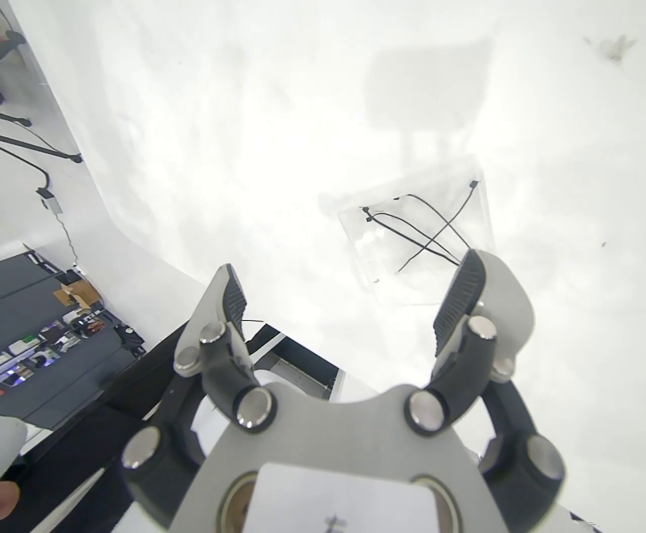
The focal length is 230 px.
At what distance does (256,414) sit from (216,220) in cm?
29.1

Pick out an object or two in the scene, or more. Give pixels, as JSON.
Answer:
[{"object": "clear tray", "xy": [398, 287]}]

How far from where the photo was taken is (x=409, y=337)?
26.4cm

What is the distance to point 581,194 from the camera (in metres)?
0.137

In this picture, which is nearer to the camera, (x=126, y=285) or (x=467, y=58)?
(x=467, y=58)

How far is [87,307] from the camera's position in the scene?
3195 millimetres

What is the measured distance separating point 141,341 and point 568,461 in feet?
15.533

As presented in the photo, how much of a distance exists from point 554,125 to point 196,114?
289 millimetres

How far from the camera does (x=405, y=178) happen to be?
174 mm

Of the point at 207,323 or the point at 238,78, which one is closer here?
the point at 207,323

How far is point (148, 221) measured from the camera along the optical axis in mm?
364

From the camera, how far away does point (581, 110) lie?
0.119 m

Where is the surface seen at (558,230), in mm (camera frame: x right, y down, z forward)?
(145, -12, 151)

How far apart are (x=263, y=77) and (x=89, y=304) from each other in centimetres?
476.5

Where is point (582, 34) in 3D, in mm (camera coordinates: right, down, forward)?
(115, -103, 106)

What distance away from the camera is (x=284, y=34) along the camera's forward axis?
0.517ft

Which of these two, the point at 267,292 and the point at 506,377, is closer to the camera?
the point at 506,377

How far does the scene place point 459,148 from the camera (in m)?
0.150
